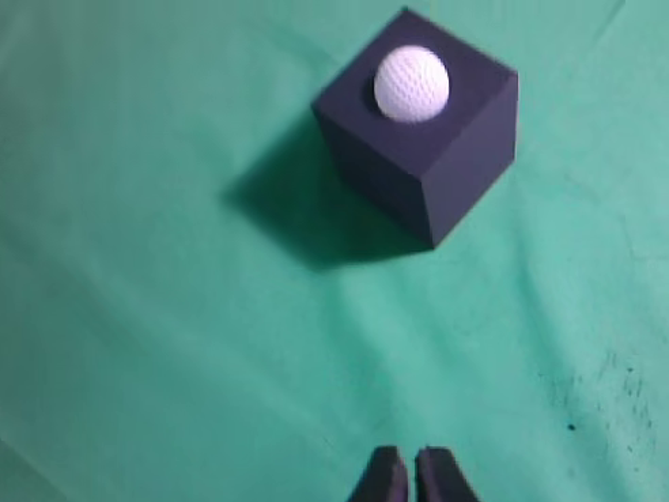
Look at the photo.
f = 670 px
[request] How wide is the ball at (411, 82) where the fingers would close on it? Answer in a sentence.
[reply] A gripper closing on the ball at (411, 82) needs an opening of about 40 mm.
